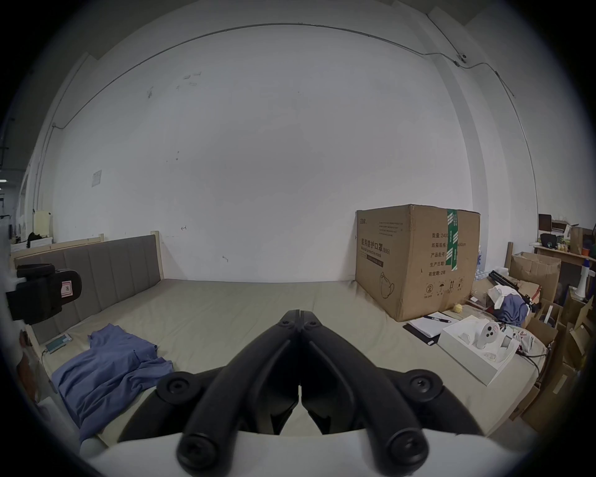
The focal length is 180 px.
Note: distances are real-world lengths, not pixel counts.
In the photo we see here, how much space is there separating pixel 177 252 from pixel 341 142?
1448mm

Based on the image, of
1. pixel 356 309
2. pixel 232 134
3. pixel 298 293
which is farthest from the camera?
pixel 232 134

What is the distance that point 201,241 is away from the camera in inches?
44.88

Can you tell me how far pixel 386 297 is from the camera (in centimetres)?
74.9

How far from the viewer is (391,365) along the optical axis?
0.383 metres

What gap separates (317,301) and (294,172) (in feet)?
2.689

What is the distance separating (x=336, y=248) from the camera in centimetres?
119.7

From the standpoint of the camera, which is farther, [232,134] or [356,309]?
[232,134]

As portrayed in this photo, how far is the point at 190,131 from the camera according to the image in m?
1.045

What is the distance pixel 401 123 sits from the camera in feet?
3.642

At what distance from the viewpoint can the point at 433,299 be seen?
2.016 feet

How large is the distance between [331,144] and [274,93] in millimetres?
619

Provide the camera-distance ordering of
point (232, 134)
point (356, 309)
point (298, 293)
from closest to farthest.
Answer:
point (356, 309), point (298, 293), point (232, 134)

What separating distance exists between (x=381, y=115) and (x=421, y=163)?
0.516m

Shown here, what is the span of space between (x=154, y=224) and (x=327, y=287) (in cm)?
138.8

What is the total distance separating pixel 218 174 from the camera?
1.100 metres

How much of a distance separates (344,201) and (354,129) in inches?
22.52

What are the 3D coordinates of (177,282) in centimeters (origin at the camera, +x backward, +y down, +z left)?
(-107.0, 31.6, 87.4)

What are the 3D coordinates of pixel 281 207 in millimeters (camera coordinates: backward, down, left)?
(-1149, -209, 111)

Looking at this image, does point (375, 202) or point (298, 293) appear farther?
point (375, 202)

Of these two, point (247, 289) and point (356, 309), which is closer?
point (356, 309)

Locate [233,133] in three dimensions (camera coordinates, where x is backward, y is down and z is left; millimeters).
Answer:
(-1074, -760, 463)

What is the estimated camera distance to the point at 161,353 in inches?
14.93
